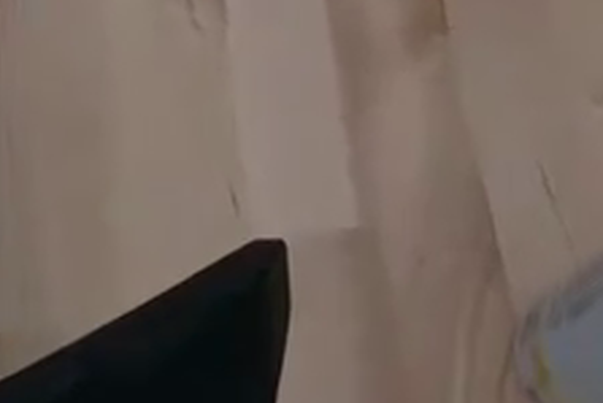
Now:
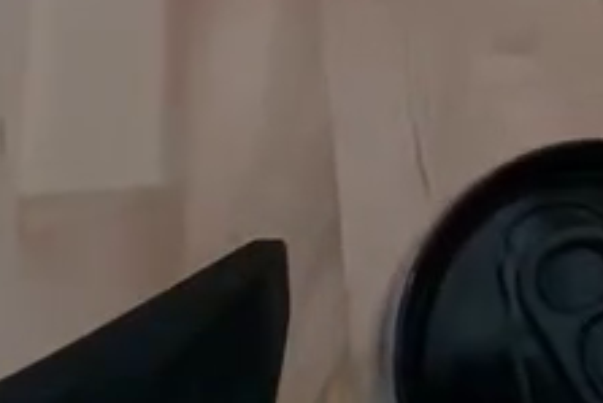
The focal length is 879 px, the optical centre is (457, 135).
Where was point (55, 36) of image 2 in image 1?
[261, 118]
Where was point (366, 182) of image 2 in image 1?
[512, 211]
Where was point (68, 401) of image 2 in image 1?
on the gripper
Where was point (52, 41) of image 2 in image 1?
[260, 122]
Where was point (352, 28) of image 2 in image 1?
[483, 94]
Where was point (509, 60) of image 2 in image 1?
out of view
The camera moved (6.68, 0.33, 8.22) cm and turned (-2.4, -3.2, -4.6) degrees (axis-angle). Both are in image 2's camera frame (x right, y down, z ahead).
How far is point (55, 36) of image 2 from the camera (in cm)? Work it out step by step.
Match in image 1: (261, 118)
Lens distortion: small
Without the rotation = (261, 118) rotated by (2.4, 3.2, 4.6) degrees = (315, 68)
Disparity in x = 315 - 55 = 260 px
Pixels from centre = 315 - 457 = -142 px
Depth = (focal length * move right - pixels from centre * move ahead) / disparity = (879 * 6.68 - (-142) * 8.22) / 260 = (5871.72 - (-1167.24)) / 260 = 7038.96 / 260 = 27.1 cm
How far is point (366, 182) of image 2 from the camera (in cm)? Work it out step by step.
Match in image 1: (512, 211)
Lens distortion: small
Without the rotation = (512, 211) rotated by (2.4, 3.2, 4.6) degrees = (556, 180)
Disparity in x = 556 - 366 = 190 px
Pixels from centre = 556 - 457 = 99 px
Depth = (focal length * move right - pixels from centre * move ahead) / disparity = (879 * 6.68 - 99 * 8.22) / 190 = (5871.72 - 813.78) / 190 = 5057.94 / 190 = 26.6 cm
